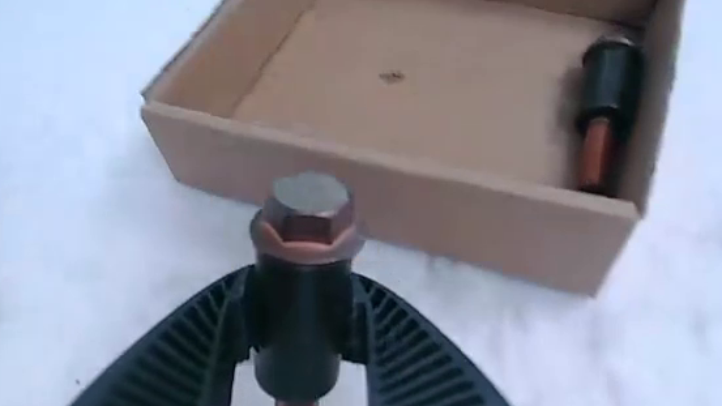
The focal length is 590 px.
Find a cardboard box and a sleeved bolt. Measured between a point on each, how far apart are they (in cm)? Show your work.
Cardboard box: at (421, 212), depth ≈ 17.9 cm
Sleeved bolt: at (297, 336), depth ≈ 11.5 cm
Difference across the image ≈ 4.1 cm
Depth difference = 17.9 - 11.5 = 6.4 cm
Distance = sqrt(difference across the image^2 + depth difference^2) = sqrt(4.1^2 + 6.4^2) = 7.6 cm
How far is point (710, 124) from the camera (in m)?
0.219
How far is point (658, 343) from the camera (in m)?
0.167
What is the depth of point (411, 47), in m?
0.264
